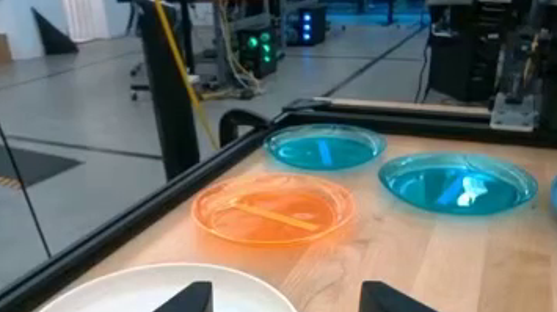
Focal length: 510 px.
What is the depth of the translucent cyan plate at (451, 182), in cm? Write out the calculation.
Physical size ≈ 15.0 cm
Edges: (385, 185), (537, 185)
Size in pixels = 537 - 385 = 152 px
Distance = focal length · physical size / size in pixels = 510 · 15.0 / 152 = 50.3 cm
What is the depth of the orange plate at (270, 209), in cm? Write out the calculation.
Physical size ≈ 15.9 cm
Edges: (192, 210), (353, 210)
Size in pixels = 353 - 192 = 161 px
Distance = focal length · physical size / size in pixels = 510 · 15.9 / 161 = 50.4 cm
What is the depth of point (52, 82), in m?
5.513
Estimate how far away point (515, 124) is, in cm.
66.3
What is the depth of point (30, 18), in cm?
638.9
